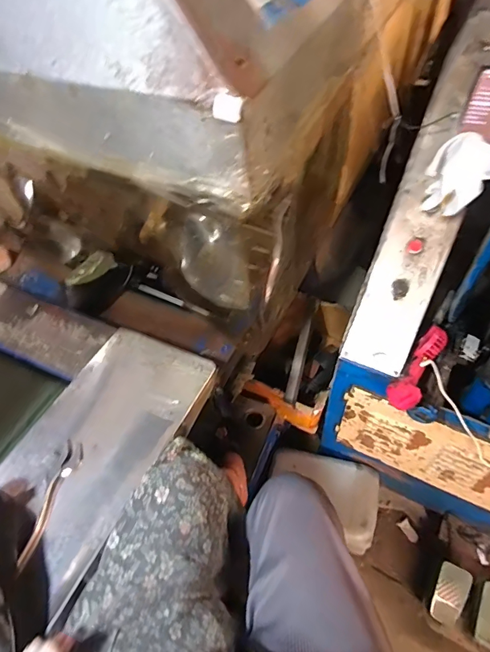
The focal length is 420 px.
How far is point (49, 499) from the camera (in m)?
0.62
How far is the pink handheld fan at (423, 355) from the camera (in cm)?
87.8
